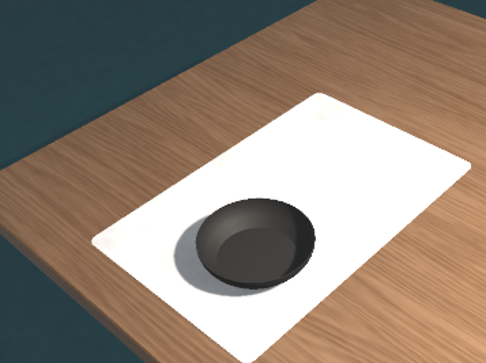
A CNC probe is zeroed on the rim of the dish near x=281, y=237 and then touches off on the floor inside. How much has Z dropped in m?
0.029

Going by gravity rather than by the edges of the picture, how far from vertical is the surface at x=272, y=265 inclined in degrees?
90

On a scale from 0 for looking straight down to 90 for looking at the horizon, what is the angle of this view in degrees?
50

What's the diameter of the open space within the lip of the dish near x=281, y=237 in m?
0.130

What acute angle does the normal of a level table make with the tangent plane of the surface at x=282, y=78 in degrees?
90

